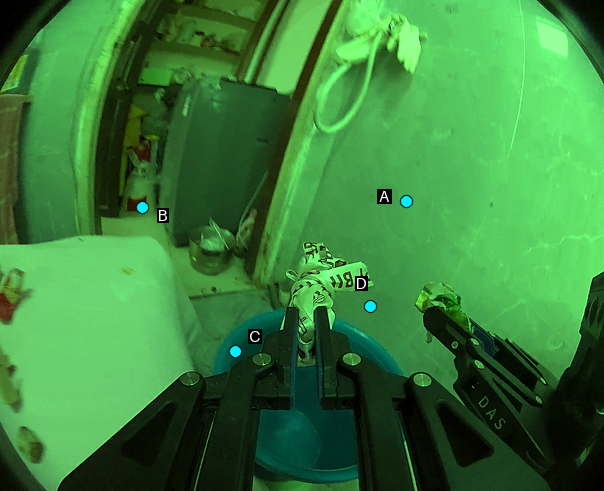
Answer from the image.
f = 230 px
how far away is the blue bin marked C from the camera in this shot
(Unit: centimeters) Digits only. 26.9
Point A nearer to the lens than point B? Yep
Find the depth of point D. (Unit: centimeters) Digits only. 72.8
